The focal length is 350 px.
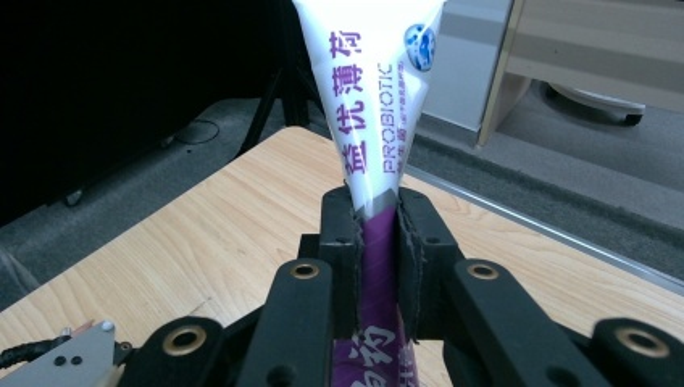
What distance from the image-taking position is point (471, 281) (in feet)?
0.214

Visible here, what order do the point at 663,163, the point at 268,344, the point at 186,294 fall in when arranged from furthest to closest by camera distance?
the point at 663,163, the point at 186,294, the point at 268,344

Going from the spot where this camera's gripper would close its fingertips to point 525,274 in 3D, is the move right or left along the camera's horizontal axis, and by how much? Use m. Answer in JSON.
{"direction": "right", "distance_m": 0.167}

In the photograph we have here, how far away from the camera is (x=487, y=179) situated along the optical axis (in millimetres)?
1277

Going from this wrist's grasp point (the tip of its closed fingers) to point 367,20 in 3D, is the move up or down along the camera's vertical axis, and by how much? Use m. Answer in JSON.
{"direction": "up", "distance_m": 0.050}

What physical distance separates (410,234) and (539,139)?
157.3 cm

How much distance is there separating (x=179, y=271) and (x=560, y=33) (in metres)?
1.203

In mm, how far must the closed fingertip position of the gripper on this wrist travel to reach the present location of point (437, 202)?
314

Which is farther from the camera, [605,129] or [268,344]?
[605,129]

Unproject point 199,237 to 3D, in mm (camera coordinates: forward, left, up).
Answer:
(391, 159, -50)

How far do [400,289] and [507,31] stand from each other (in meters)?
1.268

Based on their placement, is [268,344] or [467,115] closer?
[268,344]

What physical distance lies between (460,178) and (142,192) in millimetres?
1233

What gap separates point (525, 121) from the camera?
1511 millimetres

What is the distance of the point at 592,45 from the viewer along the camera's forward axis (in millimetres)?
1011

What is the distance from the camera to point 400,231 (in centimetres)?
8.7

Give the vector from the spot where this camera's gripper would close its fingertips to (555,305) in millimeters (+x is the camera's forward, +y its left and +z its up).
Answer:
(199, -183, -94)

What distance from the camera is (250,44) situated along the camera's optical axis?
1.598m

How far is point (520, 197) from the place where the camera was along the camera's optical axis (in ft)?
3.956

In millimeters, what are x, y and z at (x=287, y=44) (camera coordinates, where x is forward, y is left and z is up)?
(1277, 195, 544)

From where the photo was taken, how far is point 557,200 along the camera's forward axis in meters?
1.180

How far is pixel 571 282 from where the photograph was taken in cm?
32.7

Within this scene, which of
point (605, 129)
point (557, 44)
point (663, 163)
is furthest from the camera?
point (605, 129)

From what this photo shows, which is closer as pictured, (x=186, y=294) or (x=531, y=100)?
(x=186, y=294)

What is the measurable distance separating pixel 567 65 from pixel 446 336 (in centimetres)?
127.9

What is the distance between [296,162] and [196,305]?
222mm

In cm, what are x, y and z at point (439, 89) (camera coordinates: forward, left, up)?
(139.2, -39.0, 41.3)
